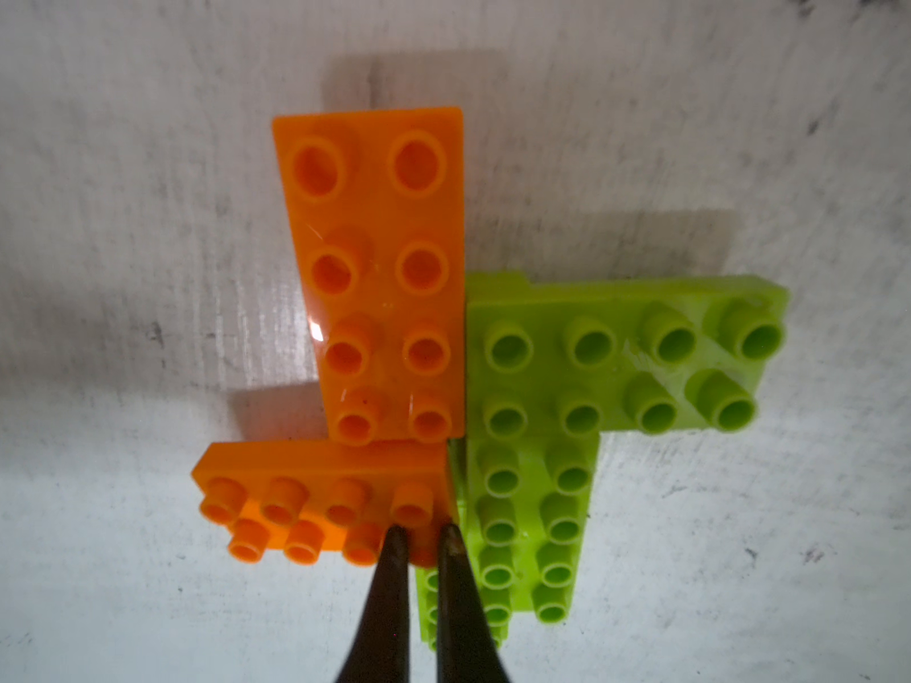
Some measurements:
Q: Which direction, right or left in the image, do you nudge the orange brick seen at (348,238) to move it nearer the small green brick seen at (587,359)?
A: right
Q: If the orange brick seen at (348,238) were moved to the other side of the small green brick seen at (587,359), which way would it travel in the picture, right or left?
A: right
